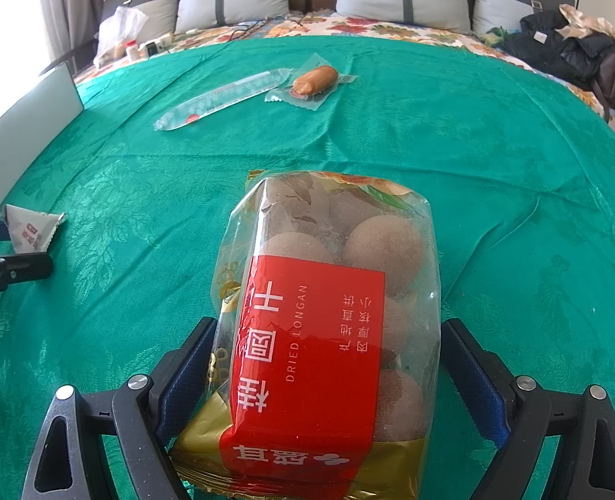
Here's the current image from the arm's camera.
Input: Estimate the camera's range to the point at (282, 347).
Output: 6.9 cm
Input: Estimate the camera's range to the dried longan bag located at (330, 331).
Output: 7.2 cm
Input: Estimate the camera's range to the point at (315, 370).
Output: 6.6 cm
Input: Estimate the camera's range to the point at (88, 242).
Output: 15.7 cm
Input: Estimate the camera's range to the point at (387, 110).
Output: 22.0 cm
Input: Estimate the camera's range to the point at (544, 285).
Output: 11.5 cm
